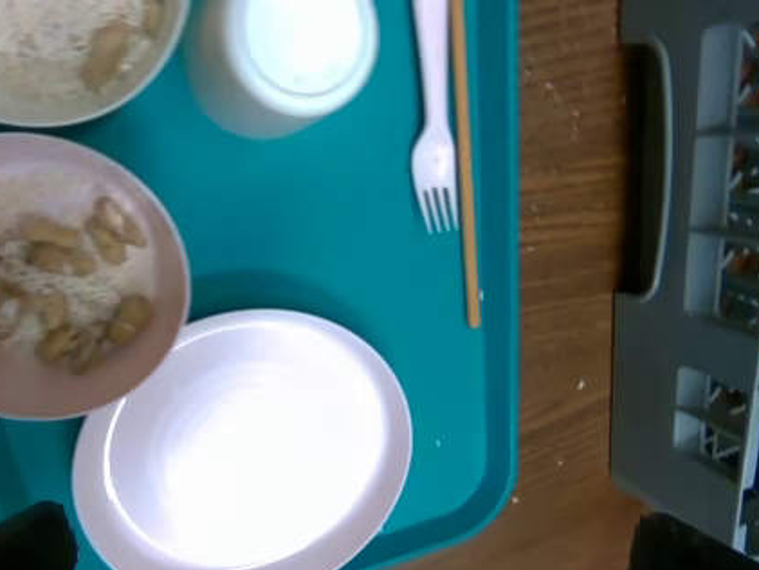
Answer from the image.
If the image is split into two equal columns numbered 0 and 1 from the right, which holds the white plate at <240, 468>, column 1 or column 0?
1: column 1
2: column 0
1
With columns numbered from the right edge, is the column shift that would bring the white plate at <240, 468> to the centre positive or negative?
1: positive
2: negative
2
